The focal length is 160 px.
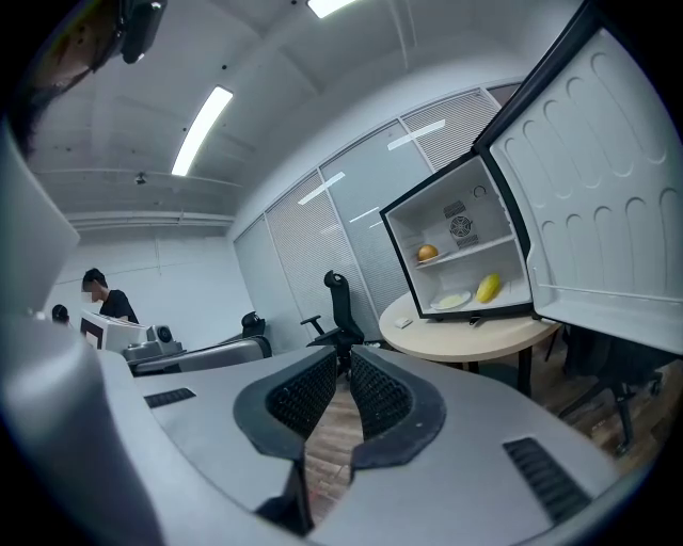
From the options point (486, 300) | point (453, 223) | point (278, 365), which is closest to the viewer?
point (278, 365)

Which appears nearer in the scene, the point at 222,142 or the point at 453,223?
the point at 453,223

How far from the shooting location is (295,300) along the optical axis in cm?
219.1

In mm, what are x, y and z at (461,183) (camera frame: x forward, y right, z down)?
(446, 412, -299)

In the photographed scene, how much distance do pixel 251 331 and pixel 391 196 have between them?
2191mm

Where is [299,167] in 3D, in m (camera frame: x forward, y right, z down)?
(1.880, -0.569, -1.346)

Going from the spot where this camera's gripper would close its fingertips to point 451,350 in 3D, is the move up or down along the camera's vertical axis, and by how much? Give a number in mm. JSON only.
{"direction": "down", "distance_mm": 166}

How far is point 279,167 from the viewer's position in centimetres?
202.6

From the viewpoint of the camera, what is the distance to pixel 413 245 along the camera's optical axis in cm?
62.3

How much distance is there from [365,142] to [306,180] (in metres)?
0.841

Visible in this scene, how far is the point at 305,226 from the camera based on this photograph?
194.9 centimetres

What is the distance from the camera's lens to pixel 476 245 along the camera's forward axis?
48.9 cm

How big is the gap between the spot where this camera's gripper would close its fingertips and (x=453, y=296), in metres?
0.594

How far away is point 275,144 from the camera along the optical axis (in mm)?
2006

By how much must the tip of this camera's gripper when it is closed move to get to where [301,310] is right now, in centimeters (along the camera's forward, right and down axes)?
(205.6, -56.3, 51.4)

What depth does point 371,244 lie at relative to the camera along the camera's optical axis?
5.354ft

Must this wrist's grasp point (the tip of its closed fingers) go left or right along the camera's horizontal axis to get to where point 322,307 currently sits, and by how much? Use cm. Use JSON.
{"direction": "left", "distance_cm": 24.3}

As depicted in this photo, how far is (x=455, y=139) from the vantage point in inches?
43.16

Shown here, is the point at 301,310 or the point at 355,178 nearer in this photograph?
the point at 355,178

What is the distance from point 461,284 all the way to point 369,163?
4.977 ft

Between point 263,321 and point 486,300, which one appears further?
point 263,321

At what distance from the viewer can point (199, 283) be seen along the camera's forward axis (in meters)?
2.122

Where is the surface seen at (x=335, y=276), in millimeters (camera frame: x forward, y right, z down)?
(1652, -72, 69)

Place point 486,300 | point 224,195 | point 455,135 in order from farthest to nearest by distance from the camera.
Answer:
point 224,195
point 455,135
point 486,300

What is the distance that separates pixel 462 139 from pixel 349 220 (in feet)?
4.696

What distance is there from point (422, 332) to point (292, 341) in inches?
90.04

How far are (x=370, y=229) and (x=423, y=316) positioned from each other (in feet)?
3.923
